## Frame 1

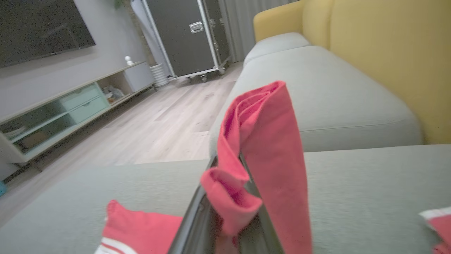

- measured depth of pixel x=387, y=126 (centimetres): 39.0
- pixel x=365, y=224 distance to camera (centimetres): 18.7
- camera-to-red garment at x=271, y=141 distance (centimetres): 12.2
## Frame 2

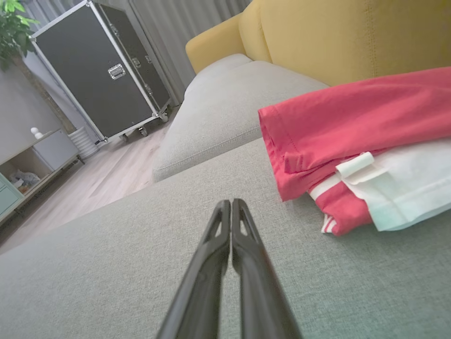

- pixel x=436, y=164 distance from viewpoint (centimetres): 15.8
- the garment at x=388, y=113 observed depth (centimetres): 19.5
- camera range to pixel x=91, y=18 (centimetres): 215.0
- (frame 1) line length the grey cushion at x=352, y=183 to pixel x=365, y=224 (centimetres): 6.5
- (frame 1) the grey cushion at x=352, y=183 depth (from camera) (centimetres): 23.8
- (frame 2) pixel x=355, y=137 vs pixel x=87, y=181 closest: pixel x=355, y=137
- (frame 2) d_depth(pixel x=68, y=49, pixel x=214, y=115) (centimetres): 154.9
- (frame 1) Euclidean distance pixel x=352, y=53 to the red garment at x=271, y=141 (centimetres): 97.9
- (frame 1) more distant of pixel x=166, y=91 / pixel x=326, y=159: pixel x=166, y=91
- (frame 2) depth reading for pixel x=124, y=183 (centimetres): 168.0
